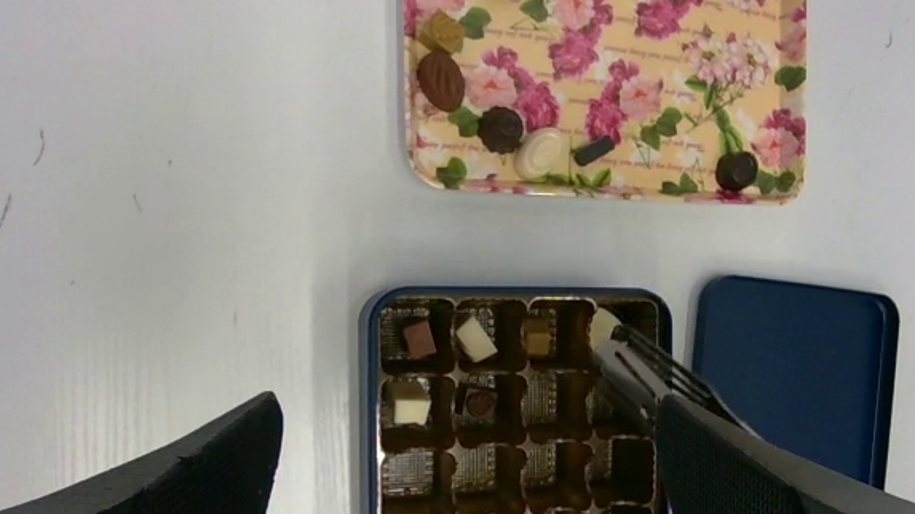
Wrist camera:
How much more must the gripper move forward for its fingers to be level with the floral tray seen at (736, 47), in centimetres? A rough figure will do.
36 centimetres or so.
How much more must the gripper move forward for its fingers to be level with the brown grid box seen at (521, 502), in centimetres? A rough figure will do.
8 centimetres or so.
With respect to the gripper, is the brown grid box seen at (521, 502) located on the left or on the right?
For the brown grid box seen at (521, 502), it's right.
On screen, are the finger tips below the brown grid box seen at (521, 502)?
No.
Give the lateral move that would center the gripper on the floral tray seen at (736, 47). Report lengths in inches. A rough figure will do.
Something like 7 inches to the right.
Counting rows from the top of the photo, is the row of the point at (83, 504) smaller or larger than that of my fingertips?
The row number is larger for the point at (83, 504).
